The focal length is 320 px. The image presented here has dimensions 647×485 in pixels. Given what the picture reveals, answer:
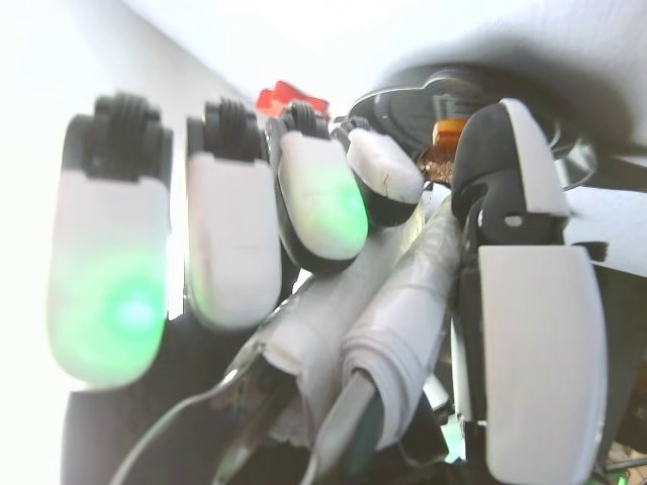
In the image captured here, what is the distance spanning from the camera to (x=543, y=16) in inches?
4.23

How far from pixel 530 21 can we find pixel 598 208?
0.712 ft

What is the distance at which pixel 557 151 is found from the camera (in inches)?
6.87

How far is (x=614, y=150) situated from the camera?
0.163m

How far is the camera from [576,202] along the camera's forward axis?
26.3cm

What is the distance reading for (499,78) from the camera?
146mm

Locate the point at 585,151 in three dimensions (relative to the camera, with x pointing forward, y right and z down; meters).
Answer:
(0.165, 0.140, -0.059)

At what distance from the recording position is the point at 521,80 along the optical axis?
142mm

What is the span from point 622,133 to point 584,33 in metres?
0.072

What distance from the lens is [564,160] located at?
0.589 ft

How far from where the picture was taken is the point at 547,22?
10.9cm

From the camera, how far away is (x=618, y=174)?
0.168 meters

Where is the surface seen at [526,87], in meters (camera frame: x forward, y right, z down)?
(0.145, 0.094, -0.081)

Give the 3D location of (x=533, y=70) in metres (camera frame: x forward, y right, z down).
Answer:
(0.133, 0.090, -0.082)
